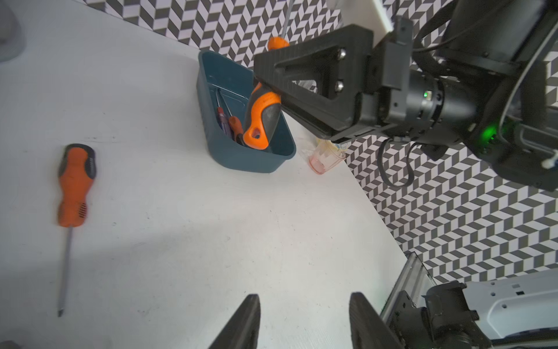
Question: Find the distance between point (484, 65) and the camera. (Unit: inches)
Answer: Maybe 6.4in.

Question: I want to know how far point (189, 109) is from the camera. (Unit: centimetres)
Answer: I'd estimate 36.0cm.

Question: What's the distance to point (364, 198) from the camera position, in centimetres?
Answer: Point (364, 198) sits about 64.4cm away.

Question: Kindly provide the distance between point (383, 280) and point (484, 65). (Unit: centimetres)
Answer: 43.4cm or so.

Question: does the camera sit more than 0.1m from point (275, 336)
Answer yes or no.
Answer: yes

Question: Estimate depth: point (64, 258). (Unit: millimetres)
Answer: That's 174mm.

